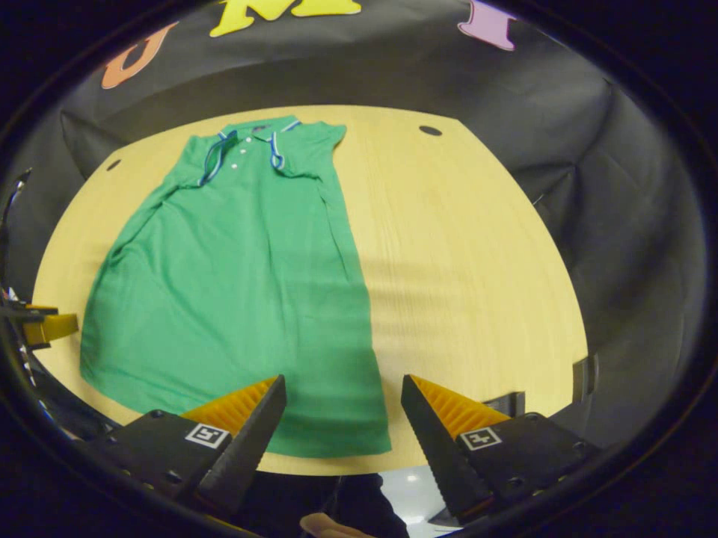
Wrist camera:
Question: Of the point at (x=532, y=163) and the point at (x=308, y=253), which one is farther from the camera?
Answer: the point at (x=532, y=163)

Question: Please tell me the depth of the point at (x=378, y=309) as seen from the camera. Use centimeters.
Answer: 21.7 centimeters

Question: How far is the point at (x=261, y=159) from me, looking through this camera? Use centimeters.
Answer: 32.2 centimeters

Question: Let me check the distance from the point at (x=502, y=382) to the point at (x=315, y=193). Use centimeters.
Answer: 33.0 centimeters

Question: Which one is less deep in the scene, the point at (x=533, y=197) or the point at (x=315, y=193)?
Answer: the point at (x=315, y=193)

